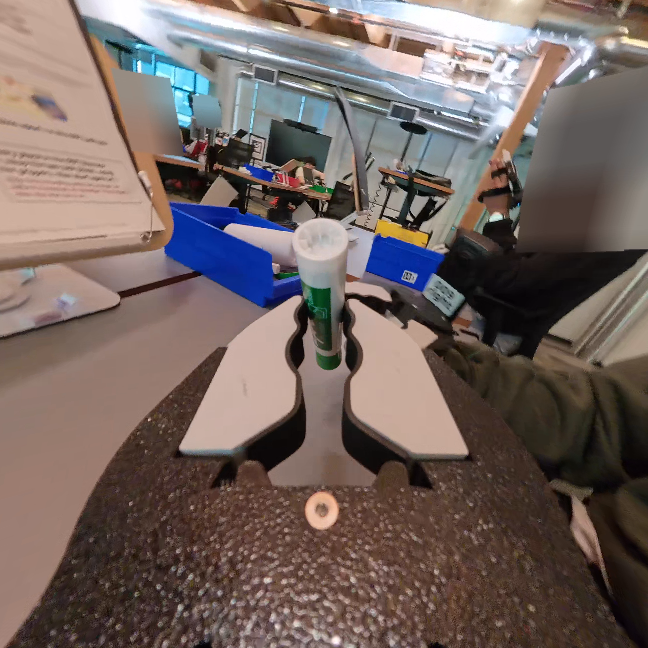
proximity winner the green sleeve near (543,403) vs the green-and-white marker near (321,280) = the green-and-white marker
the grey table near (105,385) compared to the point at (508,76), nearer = the grey table near (105,385)
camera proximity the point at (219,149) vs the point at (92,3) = the point at (219,149)
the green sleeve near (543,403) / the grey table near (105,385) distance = 1.5 feet
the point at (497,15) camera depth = 8.2 feet
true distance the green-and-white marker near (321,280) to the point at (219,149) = 16.0 feet
